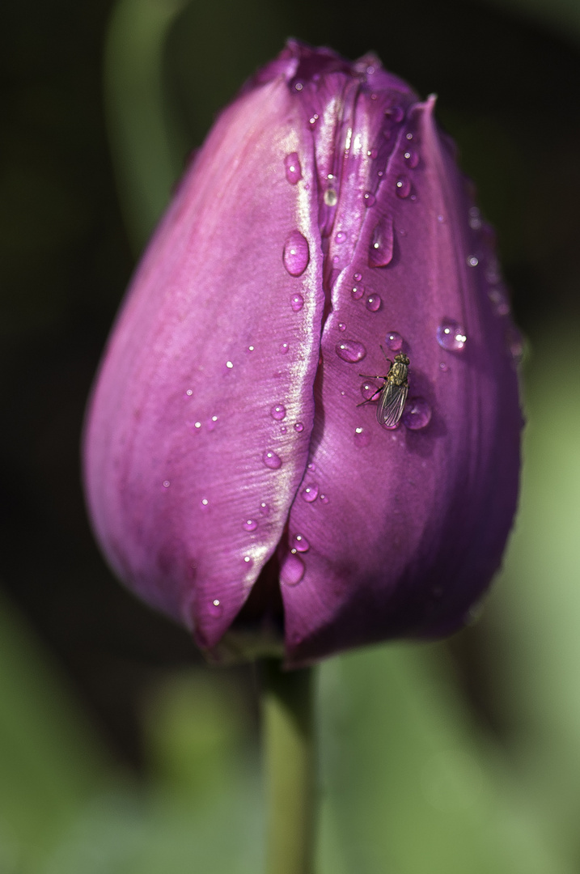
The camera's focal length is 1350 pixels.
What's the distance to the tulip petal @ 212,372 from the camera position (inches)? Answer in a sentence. It's about 5 inches away.
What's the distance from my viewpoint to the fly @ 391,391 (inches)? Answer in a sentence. It's about 5 inches away.
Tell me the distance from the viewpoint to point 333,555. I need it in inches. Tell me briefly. Somewhere near 5 inches.
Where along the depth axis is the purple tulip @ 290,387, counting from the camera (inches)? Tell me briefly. Around 5 inches.
